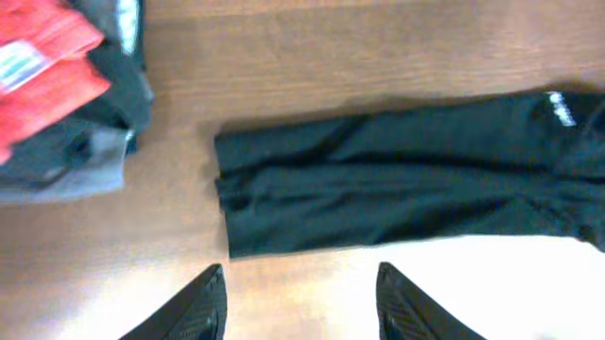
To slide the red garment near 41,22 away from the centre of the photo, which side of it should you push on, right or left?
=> right
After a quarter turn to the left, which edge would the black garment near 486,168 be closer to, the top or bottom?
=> top
